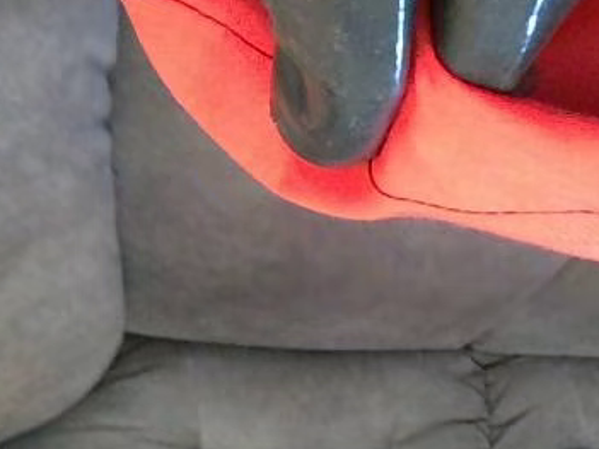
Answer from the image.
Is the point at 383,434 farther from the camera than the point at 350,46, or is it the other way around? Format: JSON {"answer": "point at 383,434"}
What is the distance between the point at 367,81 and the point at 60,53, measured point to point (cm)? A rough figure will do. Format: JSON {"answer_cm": 37}
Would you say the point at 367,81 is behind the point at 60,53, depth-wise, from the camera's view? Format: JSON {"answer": false}
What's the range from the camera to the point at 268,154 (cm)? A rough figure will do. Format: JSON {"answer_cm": 10}
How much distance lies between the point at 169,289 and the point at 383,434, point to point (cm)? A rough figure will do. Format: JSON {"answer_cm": 34}
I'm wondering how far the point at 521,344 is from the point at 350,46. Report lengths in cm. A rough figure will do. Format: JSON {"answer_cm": 90}
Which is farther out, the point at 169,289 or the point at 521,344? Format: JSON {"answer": "point at 521,344"}
